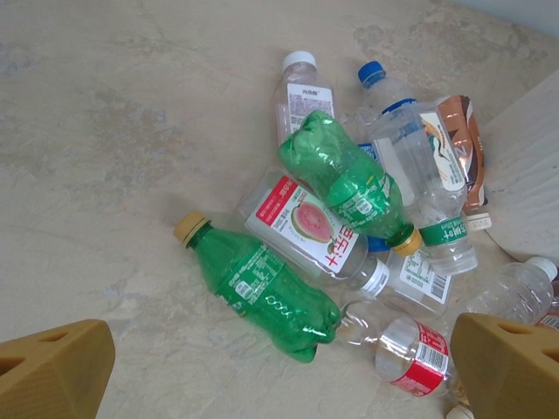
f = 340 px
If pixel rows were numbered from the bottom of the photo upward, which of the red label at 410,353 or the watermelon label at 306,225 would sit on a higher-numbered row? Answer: the watermelon label
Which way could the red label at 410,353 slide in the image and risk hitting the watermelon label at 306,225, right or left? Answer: left
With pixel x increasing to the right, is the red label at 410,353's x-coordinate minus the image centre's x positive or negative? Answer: positive
